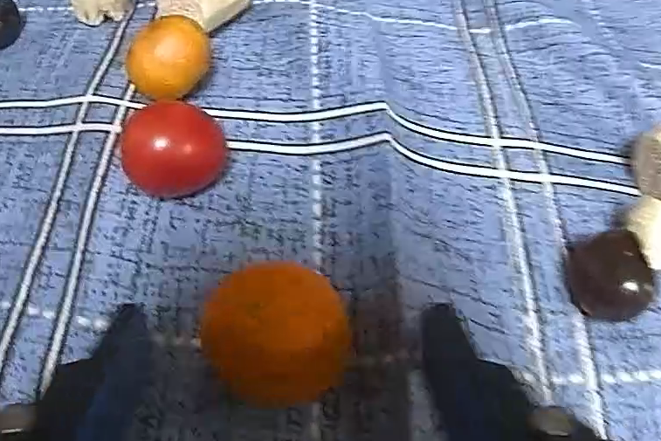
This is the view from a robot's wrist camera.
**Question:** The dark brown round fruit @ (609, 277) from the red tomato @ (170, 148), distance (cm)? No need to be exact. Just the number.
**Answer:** 13

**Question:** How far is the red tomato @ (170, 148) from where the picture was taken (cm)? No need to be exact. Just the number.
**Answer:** 15

